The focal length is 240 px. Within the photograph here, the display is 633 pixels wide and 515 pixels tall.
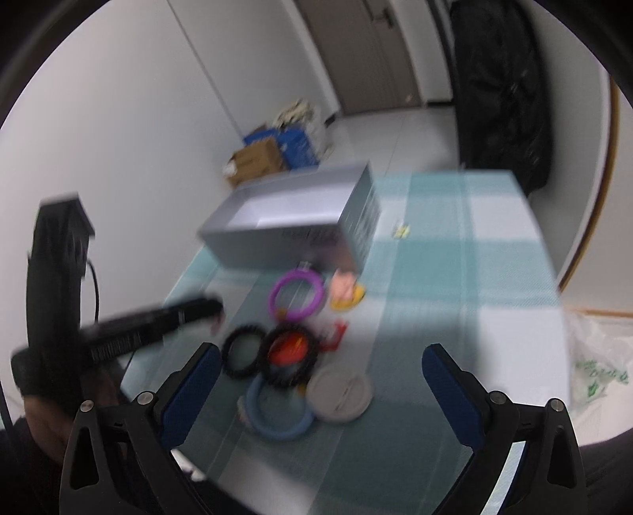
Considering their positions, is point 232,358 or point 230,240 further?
point 230,240

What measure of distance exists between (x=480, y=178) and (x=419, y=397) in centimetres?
26.8

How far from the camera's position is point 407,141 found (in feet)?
4.44

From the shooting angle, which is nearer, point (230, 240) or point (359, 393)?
point (359, 393)

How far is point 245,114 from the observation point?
119.9 cm

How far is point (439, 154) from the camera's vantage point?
113.5cm

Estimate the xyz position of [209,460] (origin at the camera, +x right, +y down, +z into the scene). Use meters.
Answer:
(-0.090, 0.148, 0.136)

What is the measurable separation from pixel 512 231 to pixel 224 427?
1.009ft

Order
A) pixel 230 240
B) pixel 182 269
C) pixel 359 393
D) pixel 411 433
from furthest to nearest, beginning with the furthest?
pixel 182 269, pixel 230 240, pixel 359 393, pixel 411 433

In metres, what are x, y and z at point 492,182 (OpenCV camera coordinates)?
(0.208, -0.113, 0.232)

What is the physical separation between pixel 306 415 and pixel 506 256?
202 millimetres

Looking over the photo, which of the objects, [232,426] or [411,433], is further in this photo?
[232,426]

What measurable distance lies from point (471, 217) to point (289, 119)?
1.39 meters

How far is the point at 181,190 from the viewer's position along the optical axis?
94.6cm

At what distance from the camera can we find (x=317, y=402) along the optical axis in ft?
0.48

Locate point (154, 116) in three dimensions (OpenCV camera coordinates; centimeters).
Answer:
(-75.3, -70.8, 71.8)

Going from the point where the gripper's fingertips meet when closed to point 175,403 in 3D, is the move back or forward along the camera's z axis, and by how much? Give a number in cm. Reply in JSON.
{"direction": "back", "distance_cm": 6.8}

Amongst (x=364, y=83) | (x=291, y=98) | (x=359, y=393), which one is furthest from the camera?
(x=364, y=83)

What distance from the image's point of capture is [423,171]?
3.493 ft

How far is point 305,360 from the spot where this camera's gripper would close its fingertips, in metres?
0.04

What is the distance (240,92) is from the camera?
1.13m

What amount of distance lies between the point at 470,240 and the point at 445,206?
0.192 feet

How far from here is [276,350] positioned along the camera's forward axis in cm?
17.8

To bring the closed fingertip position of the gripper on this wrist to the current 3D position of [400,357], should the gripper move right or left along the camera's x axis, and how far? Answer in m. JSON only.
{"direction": "right", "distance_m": 0.052}

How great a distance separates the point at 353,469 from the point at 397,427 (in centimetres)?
3.8

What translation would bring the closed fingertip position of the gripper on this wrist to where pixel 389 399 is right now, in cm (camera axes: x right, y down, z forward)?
(4.1, 4.3, 0.8)

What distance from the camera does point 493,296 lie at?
0.15 m
